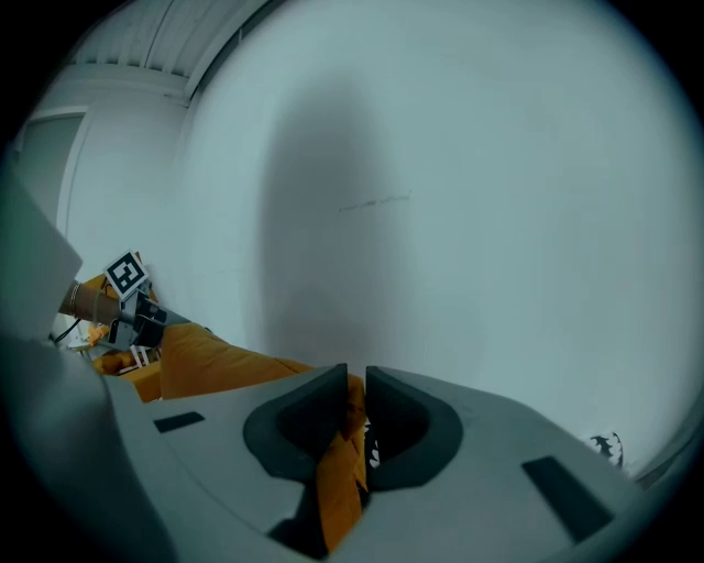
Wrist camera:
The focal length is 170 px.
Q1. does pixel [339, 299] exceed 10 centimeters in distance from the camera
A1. Yes.

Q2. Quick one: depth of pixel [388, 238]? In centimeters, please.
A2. Roughly 19.9 centimeters from the viewpoint.

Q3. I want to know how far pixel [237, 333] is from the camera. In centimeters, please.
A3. Somewhere near 47.0 centimeters.

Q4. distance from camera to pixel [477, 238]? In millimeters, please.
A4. I'd estimate 153 millimeters.

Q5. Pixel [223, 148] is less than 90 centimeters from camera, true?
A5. Yes.

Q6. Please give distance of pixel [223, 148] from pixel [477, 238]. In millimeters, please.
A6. ~738 millimeters

